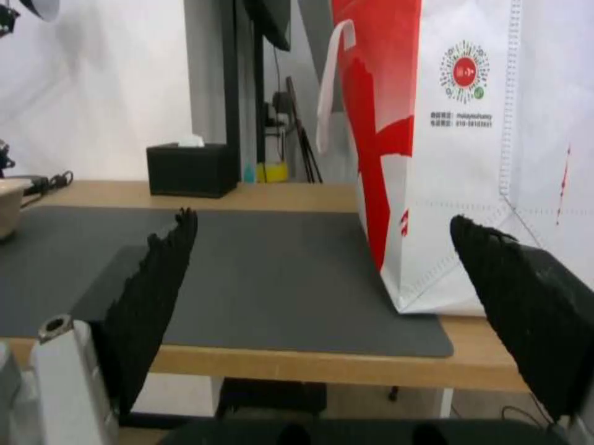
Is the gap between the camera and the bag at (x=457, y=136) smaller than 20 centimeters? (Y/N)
N
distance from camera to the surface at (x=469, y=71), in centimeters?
Estimated at 27.8 centimeters.
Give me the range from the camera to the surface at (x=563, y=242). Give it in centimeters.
It's about 28.9 centimeters away.
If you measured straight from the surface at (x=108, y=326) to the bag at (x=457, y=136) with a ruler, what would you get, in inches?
Around 12.0 inches.
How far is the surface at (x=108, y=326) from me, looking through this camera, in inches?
2.7 inches.
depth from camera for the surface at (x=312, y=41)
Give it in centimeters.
Maybe 187.8 centimeters.
